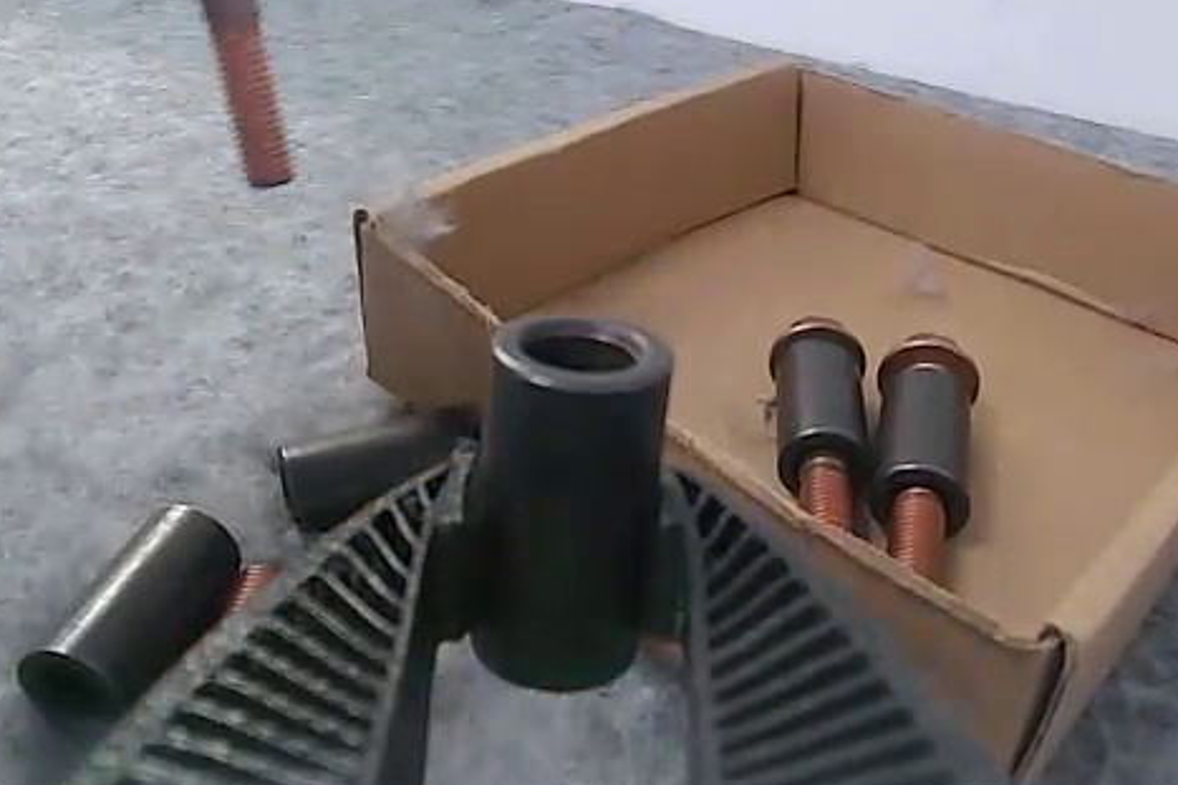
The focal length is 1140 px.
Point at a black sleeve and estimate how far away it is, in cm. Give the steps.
Position in the image: (566, 485)
Endpoints: (546, 691), (579, 319)
Size in the image = sqrt((579 - 546)^2 + (691 - 319)^2) = 373 px
True size ≈ 3.6 cm
Depth = focal length * true size / size in the image = 1140 * 3.6 / 373 = 11.0 cm
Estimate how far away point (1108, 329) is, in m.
0.282
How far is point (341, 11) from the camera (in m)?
0.462
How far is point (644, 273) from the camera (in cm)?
29.6
